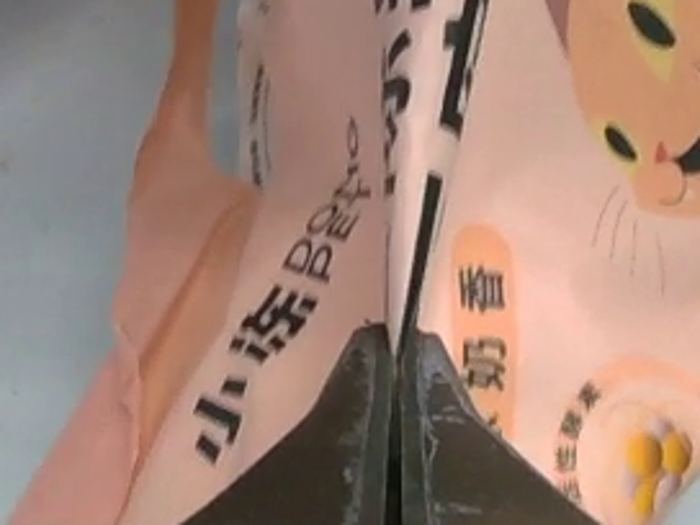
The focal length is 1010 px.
camera to the surface at <114, 189> distance pls
Answer in inches.
Answer:
Roughly 13.0 in
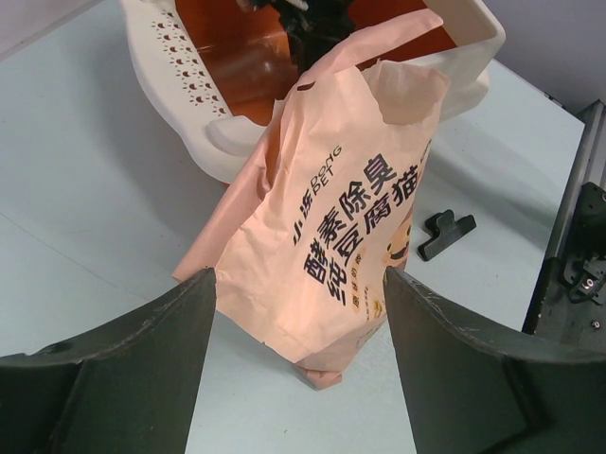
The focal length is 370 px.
camera to the surface at <240, 78> distance pls
Answer in inches.
Answer:
Roughly 19.5 in
